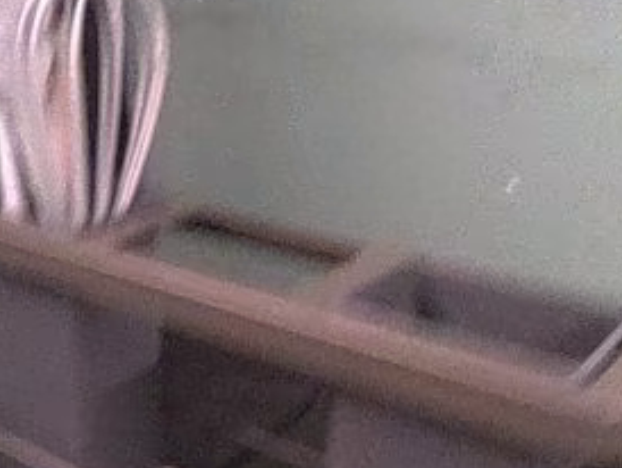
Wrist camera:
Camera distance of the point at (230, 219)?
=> That's 11.5 inches.
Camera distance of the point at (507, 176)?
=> That's 31.4 inches.
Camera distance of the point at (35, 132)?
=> That's 11.1 inches.
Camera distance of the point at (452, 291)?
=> That's 10.1 inches.
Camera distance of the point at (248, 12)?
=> That's 34.1 inches.
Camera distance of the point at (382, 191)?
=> That's 33.7 inches.
